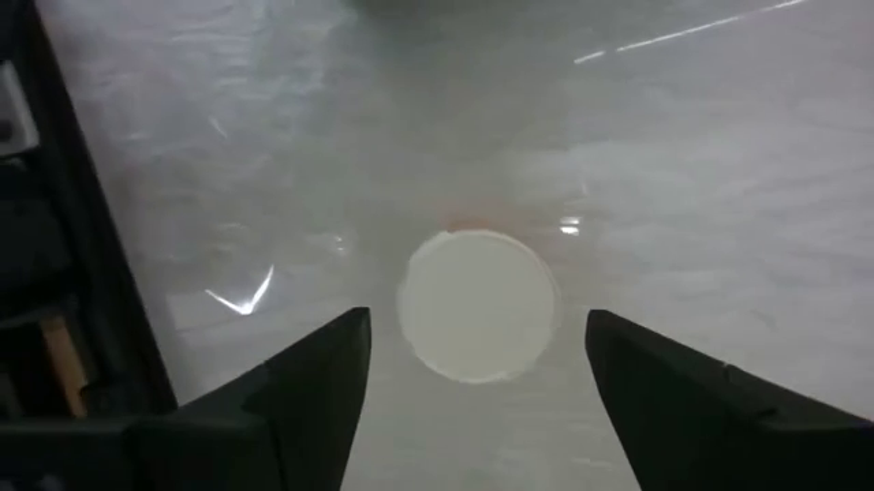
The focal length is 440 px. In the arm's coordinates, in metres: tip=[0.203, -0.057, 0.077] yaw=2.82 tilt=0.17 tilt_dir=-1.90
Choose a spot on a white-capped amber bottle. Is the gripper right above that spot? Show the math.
White-capped amber bottle: at (477, 303)
Spot straight below the gripper: (475, 300)
Error right in the picture ≈ 0.000 m
Error up in the picture ≈ -0.001 m
Picture right, in the arm's axes = (cos(yaw), sin(yaw)) = (cos(2.82), sin(2.82)) = (-0.949, 0.316)
Picture up, in the arm's axes = (-sin(yaw), cos(yaw)) = (-0.316, -0.949)
Move = error right × picture right + error up × picture up = 0.000 × (-0.949, 0.316) + (-0.001) × (-0.316, -0.949) = (0.000, 0.001) m
New position = tip + move = (0.203, -0.057) + (0.000, 0.001) = (0.203, -0.056) m
Length of the move = √(0.000² + 0.001²) = 0.001 m
Lined up (within 0.02 m)? 0.001 < 0.02, so yes
